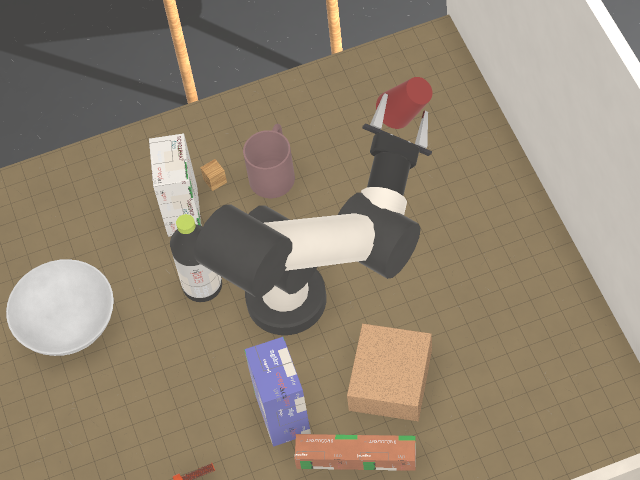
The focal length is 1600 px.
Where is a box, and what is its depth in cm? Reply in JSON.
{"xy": [355, 452], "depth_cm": 254.0}
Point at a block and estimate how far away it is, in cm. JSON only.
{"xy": [213, 174], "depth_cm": 283.9}
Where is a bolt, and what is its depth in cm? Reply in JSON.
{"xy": [195, 473], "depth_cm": 256.6}
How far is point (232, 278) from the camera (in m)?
2.451
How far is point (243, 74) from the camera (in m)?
4.147
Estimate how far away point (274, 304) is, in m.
2.675
